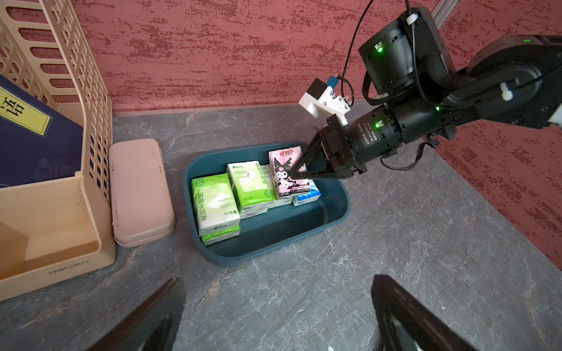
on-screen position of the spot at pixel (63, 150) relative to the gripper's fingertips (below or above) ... above
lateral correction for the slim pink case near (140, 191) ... left
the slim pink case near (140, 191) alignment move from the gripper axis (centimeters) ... 19.6 to the left, then 5.9 down
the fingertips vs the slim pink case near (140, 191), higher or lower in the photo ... lower
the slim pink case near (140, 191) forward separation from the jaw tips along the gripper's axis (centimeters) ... 17.7
